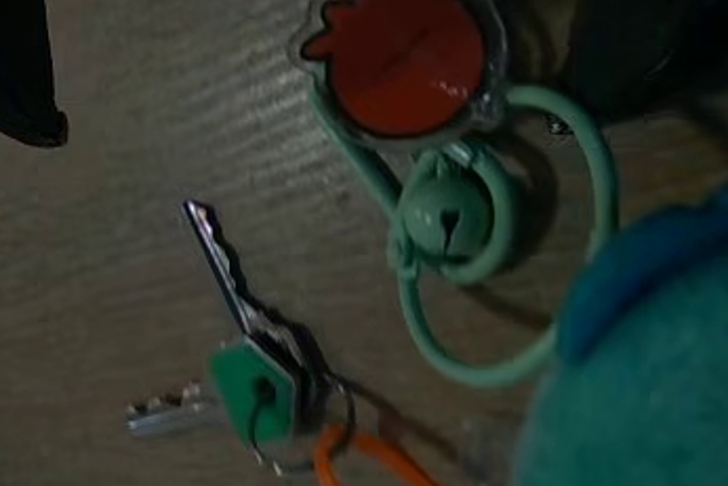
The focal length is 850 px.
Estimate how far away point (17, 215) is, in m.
0.198
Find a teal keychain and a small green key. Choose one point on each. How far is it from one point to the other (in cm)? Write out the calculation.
Teal keychain: at (400, 55), depth: about 13.0 cm
Small green key: at (251, 381), depth: about 15.8 cm
Difference in the image plane: about 5.9 cm
Depth difference = 15.8 - 13.0 = 2.8 cm
Total distance = sqrt(difference in the image plane^2 + depth difference^2) = sqrt(5.9^2 + 2.8^2) = 6.5 cm
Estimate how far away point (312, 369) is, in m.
0.156
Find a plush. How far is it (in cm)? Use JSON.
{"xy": [714, 482], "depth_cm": 7.9}
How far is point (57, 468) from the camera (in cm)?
21.0
